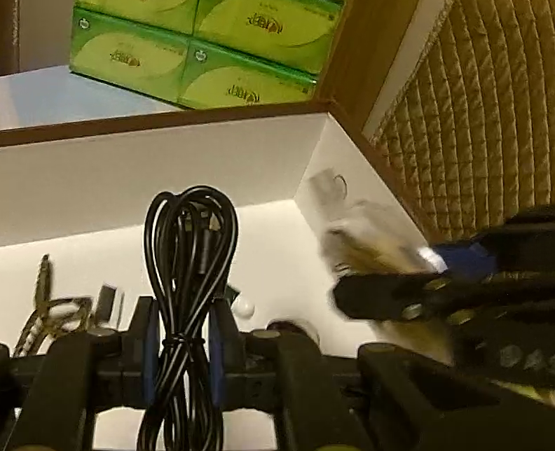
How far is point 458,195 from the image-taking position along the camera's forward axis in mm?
968

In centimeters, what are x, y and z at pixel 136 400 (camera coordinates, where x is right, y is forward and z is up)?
(-2.7, 9.7, -3.5)

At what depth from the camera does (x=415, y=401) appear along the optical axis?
79mm

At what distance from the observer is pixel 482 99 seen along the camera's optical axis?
2.905ft

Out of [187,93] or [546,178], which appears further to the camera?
[546,178]

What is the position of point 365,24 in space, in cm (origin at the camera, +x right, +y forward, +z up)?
(19.2, 101.4, 40.7)

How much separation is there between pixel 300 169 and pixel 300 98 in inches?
4.14

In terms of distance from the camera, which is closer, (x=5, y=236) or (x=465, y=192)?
(x=5, y=236)

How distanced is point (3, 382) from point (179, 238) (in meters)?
0.06

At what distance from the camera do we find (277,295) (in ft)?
1.45

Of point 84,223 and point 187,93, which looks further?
point 187,93

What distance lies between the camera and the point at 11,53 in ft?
4.66

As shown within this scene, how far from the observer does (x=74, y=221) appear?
40.6cm

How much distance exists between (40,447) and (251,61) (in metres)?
0.53

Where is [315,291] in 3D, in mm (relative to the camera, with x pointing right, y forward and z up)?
(34, 456, -58)

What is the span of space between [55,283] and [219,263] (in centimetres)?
30.1

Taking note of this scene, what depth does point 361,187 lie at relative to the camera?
443mm

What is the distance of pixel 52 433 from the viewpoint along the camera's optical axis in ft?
0.21

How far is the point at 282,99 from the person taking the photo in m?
0.57

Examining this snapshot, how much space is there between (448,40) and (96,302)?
2.643 feet

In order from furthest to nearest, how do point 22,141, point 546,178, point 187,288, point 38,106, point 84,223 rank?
1. point 546,178
2. point 38,106
3. point 84,223
4. point 22,141
5. point 187,288

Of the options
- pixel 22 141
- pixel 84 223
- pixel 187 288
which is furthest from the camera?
pixel 84 223

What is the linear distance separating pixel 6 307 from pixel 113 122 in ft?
0.54
